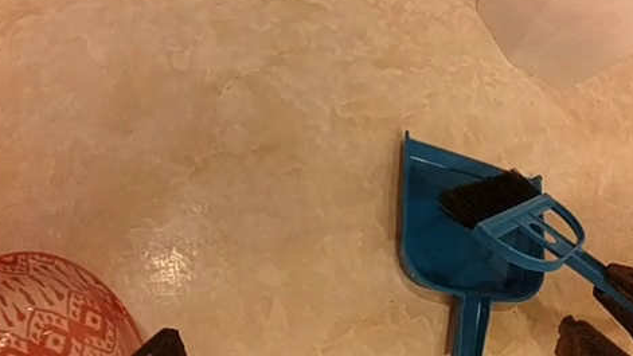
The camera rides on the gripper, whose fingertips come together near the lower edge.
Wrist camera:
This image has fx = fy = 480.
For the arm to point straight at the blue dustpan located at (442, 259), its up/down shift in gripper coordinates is 5.6 in down.
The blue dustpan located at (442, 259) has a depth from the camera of 12.6 in.
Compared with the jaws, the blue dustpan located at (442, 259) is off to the right.
